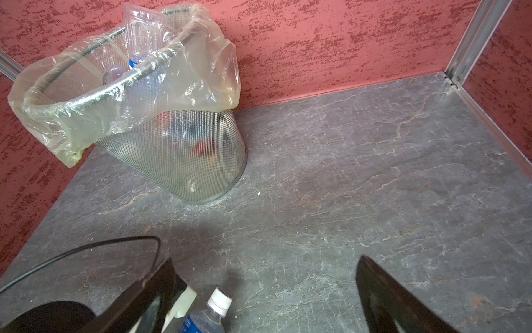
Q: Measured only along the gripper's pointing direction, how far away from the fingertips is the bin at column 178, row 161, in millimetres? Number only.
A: 216
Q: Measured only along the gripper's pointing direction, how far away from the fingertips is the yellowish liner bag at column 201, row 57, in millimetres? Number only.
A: 213
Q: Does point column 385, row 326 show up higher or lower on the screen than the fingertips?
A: lower
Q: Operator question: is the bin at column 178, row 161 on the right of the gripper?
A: no
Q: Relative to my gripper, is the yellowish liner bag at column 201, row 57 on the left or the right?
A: left
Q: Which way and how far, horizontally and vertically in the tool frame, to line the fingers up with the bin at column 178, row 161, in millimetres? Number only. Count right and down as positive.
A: -136, 51
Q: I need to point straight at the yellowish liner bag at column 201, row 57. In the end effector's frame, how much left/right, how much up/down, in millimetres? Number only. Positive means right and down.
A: -76, -91
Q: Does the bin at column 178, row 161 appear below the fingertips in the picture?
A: no
